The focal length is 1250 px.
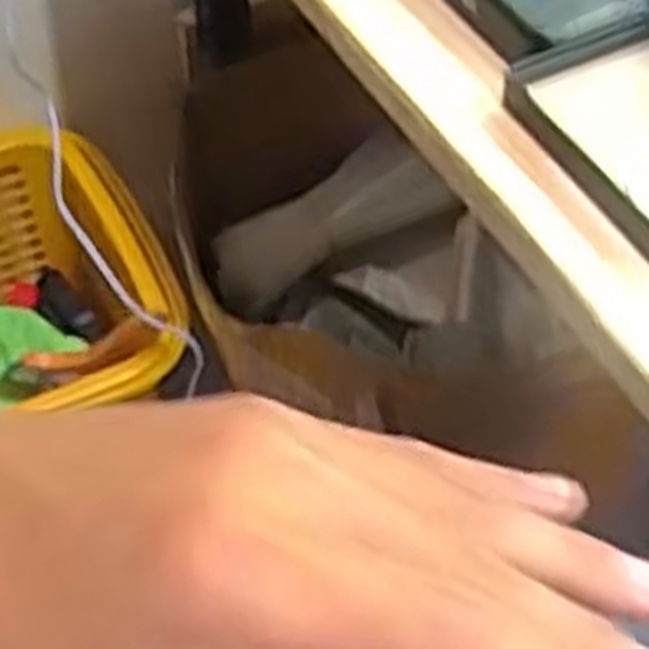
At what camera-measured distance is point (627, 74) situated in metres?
0.437

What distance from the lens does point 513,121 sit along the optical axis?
434mm

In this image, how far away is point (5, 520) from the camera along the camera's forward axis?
0.249 metres

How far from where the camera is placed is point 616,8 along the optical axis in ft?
1.440

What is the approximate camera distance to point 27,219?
0.926 metres

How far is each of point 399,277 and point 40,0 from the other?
1.073ft

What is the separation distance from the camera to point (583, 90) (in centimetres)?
44.4

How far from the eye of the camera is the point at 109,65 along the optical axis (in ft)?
3.046

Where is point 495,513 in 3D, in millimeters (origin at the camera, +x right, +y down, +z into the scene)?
(37, 40, 269)

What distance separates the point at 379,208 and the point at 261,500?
71.6 cm

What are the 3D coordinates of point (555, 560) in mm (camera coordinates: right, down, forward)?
(49, 50, 269)

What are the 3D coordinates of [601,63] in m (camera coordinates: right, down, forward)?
(0.101, -0.096, 0.444)

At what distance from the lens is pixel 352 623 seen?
223mm

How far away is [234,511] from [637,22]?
0.287m

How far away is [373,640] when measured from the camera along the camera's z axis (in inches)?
8.81
